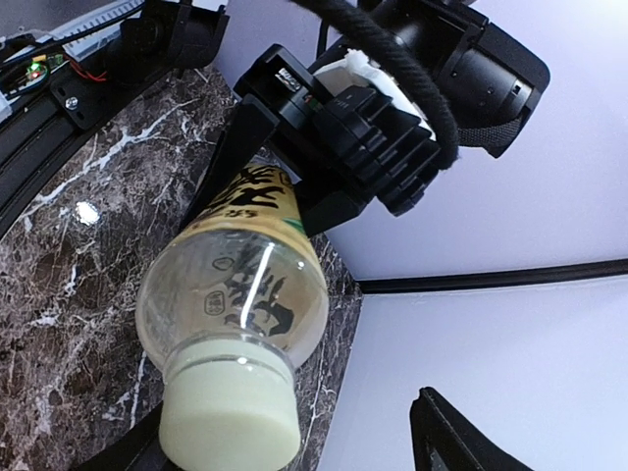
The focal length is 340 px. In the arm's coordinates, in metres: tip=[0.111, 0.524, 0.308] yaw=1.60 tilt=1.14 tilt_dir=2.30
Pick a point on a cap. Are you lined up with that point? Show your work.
Cap: at (230, 419)
Going straight down, the gripper lands at: (41, 321)
Gap right in the picture ≈ -0.045 m, after correcting for the viewing angle (in raw pixels, the point is right of the landing spot)
Gap up in the picture ≈ 0.011 m, after correcting for the viewing angle (in raw pixels, the point is below the landing spot)
Picture right, in the arm's axes = (cos(yaw), sin(yaw)) = (cos(1.60), sin(1.60)) = (-0.029, 1.000)
Picture up, in the arm's axes = (-sin(yaw), cos(yaw)) = (-1.000, -0.029)
Move = gap right * picture right + gap up * picture up = -0.045 * (-0.029, 1.000) + 0.011 * (-1.000, -0.029) = (-0.010, -0.045) m
Target = tip + move = (0.111, 0.524) + (-0.010, -0.045) = (0.101, 0.479) m
Length of the move = sqrt((-0.010)^2 + (-0.045)^2) = 0.046 m
Lined up (within 0.02 m)? 0.046 >= 0.02, so no
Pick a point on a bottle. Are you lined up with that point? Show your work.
Bottle: at (234, 303)
Going straight down, the gripper lands at: (41, 321)
Gap right in the picture ≈ -0.030 m, after correcting for the viewing angle (in raw pixels, the point is right of the landing spot)
Gap up in the picture ≈ 0.033 m
Picture right, in the arm's axes = (cos(yaw), sin(yaw)) = (cos(1.60), sin(1.60)) = (-0.029, 1.000)
Picture up, in the arm's axes = (-sin(yaw), cos(yaw)) = (-1.000, -0.029)
Move = gap right * picture right + gap up * picture up = -0.030 * (-0.029, 1.000) + 0.033 * (-1.000, -0.029) = (-0.032, -0.031) m
Target = tip + move = (0.111, 0.524) + (-0.032, -0.031) = (0.079, 0.493) m
Length of the move = sqrt((-0.032)^2 + (-0.031)^2) = 0.045 m
Lined up (within 0.02 m)? 0.045 >= 0.02, so no
